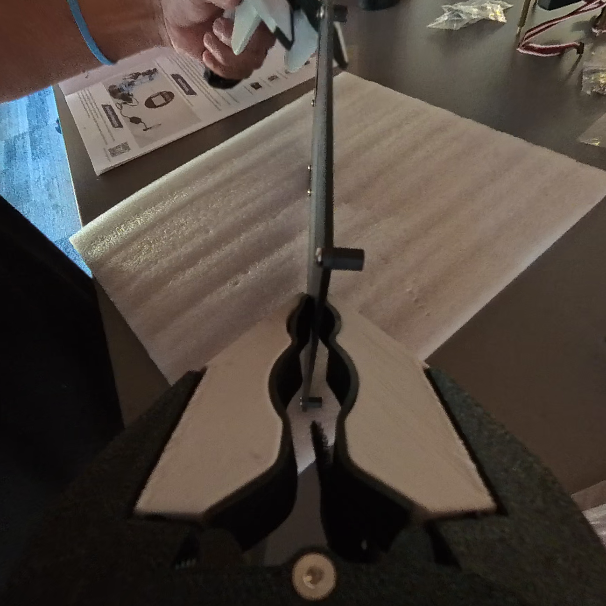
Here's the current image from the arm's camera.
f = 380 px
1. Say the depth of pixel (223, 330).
about 24.0 centimetres
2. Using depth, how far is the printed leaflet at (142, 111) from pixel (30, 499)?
about 40.9 centimetres
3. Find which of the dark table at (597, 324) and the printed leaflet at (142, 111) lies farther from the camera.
the printed leaflet
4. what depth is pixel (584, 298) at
about 21.0 centimetres
